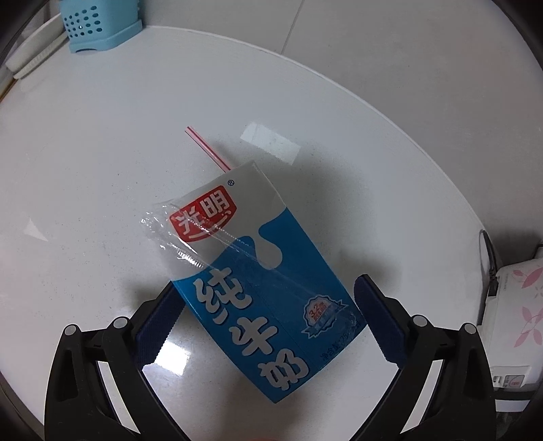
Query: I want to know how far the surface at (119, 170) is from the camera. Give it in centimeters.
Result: 12.0
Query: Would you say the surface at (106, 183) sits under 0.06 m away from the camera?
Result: no
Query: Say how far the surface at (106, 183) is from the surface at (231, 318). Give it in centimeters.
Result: 12.8
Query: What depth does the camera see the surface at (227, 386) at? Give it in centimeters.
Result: 10.3
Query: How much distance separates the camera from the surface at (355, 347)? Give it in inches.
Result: 5.1
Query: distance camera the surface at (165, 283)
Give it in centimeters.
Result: 11.2
